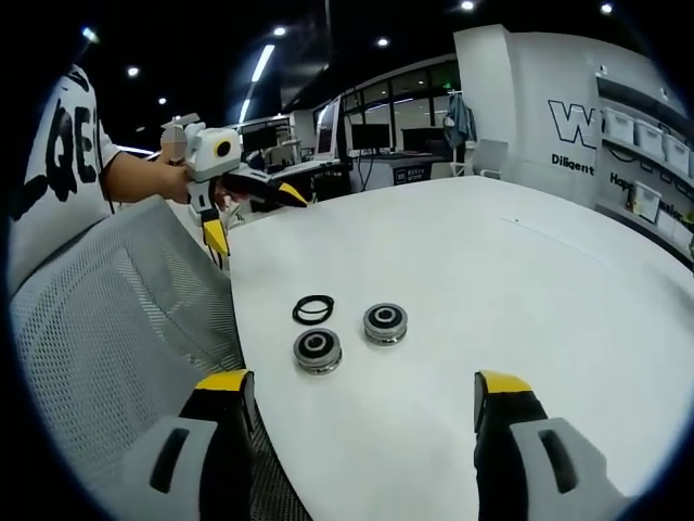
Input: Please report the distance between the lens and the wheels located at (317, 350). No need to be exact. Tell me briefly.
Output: 7 in or so.
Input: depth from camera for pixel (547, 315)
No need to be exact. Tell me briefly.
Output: It's roughly 8 in from the lens.
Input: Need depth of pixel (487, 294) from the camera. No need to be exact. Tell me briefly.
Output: Roughly 10 in from the viewpoint.
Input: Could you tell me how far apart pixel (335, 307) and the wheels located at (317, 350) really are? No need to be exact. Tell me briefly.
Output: Somewhere around 3 in.
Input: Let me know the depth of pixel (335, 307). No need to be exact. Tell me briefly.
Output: Approximately 10 in.
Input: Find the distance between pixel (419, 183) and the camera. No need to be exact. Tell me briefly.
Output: Pixel (419, 183) sits about 33 in away.
